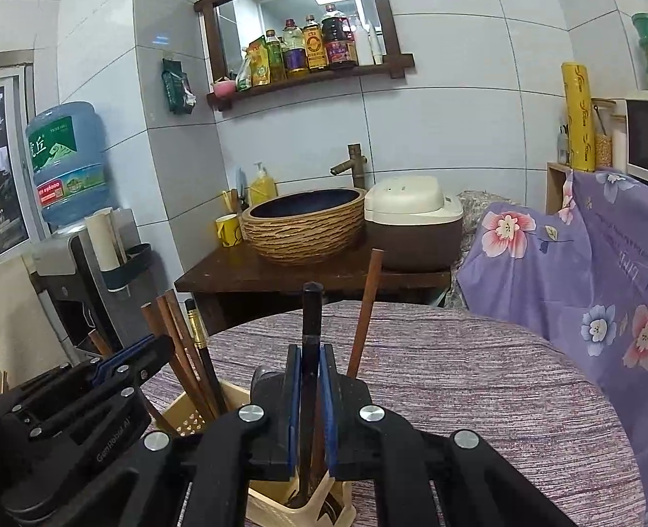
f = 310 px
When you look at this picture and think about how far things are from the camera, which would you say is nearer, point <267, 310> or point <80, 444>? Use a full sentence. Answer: In this photo, of point <267, 310> and point <80, 444>, the one closer to the camera is point <80, 444>.
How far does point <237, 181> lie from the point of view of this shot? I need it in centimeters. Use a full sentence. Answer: The z-distance from the camera to point <237, 181> is 117.8 centimeters.
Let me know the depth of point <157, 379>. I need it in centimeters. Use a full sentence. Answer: In camera coordinates, point <157, 379> has a depth of 45.5 centimeters.
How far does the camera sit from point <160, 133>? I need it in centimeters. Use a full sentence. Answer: The depth of point <160, 133> is 80.9 centimeters.
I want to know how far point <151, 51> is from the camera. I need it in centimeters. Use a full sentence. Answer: The camera sees point <151, 51> at a depth of 70.7 centimeters.
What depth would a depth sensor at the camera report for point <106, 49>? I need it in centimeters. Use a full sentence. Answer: The distance between the lens and point <106, 49> is 64.3 centimeters.
